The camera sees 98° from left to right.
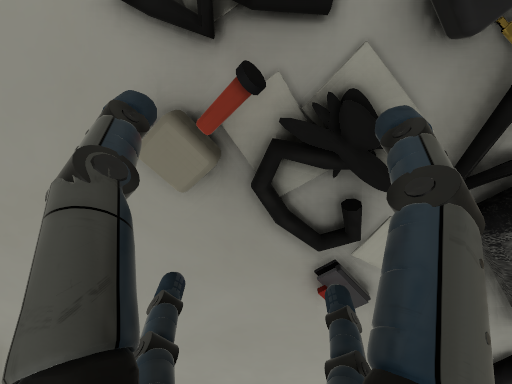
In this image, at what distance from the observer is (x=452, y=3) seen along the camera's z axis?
0.146 m

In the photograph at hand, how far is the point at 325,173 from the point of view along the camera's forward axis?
0.242 m

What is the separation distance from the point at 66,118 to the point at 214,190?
6.51 inches

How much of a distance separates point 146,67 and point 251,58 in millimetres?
95

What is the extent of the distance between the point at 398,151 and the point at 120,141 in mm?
94

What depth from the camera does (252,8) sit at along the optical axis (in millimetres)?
164

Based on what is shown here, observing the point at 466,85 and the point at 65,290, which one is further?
the point at 466,85

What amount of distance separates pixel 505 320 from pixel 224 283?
44.4cm

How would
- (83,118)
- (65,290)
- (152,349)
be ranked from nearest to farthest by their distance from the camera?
1. (65,290)
2. (152,349)
3. (83,118)

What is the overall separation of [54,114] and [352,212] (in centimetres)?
32.1

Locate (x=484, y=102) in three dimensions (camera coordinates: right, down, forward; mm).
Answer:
(207, -81, 201)

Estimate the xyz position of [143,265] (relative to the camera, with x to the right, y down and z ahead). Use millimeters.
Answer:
(-165, 108, 326)

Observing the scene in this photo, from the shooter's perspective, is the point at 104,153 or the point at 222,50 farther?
the point at 222,50

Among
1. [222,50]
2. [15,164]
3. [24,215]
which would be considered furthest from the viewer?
[24,215]

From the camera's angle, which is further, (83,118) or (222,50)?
(83,118)

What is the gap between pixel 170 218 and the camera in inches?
11.08

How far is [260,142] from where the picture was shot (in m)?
0.225

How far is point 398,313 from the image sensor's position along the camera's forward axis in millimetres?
43

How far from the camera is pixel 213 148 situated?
205mm

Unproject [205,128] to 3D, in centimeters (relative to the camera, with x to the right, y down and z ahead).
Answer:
(-3.8, -4.7, 16.5)

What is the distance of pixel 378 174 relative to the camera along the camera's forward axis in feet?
0.677

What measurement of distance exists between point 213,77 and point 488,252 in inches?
13.57

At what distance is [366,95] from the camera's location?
0.200m
